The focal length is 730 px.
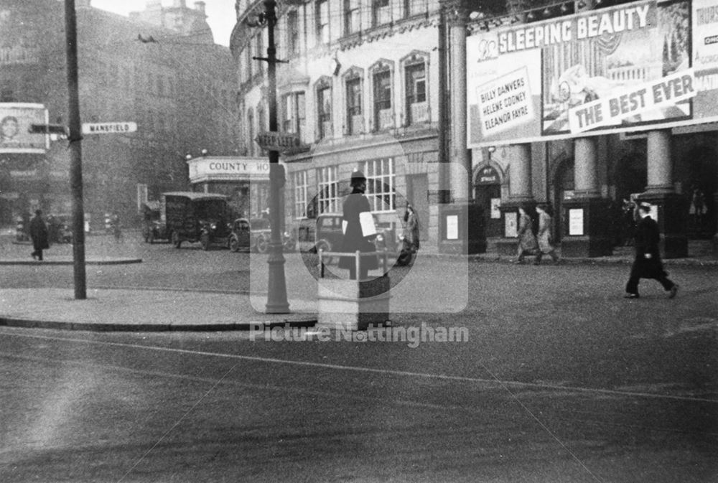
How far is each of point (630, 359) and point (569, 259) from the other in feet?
49.8

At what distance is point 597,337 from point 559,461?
489 centimetres

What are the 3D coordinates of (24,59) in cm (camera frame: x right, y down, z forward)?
(-1151, -627, 2508)

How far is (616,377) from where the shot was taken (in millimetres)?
6727

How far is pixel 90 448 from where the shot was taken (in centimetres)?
475

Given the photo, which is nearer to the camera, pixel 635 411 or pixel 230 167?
pixel 635 411

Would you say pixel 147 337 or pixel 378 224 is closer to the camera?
pixel 147 337

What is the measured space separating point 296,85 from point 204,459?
2903 cm

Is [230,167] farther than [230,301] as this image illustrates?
Yes

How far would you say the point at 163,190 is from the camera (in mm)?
39719

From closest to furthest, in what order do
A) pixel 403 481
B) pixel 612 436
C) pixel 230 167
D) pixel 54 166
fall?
pixel 403 481 → pixel 612 436 → pixel 230 167 → pixel 54 166

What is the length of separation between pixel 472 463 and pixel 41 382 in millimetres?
4435

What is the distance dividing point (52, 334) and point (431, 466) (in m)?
7.44

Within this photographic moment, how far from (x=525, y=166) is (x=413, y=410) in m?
21.6

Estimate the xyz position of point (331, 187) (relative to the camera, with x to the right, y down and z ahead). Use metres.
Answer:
(-1.19, -2.33, 31.52)

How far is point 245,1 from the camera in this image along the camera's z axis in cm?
1880

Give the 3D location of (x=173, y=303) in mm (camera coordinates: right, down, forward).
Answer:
(-3201, 1065, 12586)

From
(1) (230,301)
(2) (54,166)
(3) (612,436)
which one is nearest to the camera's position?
(3) (612,436)

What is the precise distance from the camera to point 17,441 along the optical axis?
495cm

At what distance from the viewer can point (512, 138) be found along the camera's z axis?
25.3 metres

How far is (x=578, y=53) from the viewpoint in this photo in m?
23.3

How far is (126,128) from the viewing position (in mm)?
11289

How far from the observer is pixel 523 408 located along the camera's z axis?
566cm
